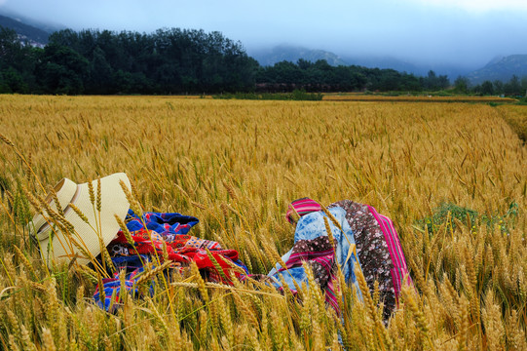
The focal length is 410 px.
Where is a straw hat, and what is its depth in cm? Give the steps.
Pixel: (79, 224)
Endpoints: (41, 253), (129, 179)
Size in pixels = √((129 − 41)² + (253 − 179)²) = 115 px
Actual size ≈ 42.0 cm
Depth = focal length × actual size / size in pixels = 410 × 42.0 / 115 = 149.7 cm
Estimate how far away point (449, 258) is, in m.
1.355
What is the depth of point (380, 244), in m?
1.422
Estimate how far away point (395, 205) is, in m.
1.712
